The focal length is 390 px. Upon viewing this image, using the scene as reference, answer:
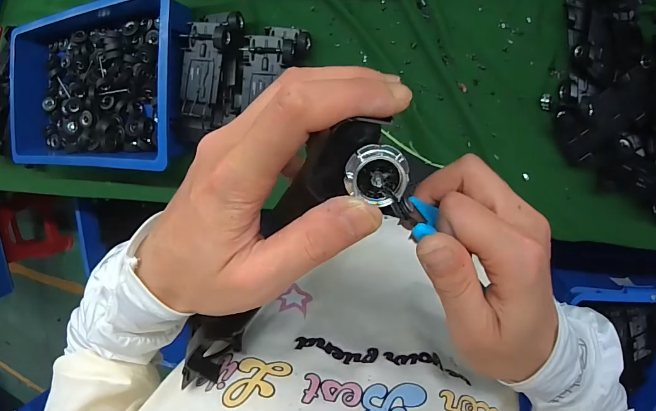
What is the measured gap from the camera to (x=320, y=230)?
151 mm

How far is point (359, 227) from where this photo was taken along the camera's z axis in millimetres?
150

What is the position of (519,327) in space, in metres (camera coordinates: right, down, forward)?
(0.095, 0.056, 0.165)

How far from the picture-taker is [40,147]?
0.757 meters

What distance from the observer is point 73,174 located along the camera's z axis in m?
0.815

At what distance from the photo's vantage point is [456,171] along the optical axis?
0.641 ft

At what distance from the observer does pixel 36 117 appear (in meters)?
0.788

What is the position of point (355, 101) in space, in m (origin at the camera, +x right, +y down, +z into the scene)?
(0.010, -0.037, 0.135)

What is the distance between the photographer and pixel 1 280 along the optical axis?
137.2cm

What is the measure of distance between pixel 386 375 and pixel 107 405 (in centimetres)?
21.0

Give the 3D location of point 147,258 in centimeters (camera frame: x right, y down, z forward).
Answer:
(-9.4, 2.8, 18.7)

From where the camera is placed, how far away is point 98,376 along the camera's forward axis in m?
0.248

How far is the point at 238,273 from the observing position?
0.518ft
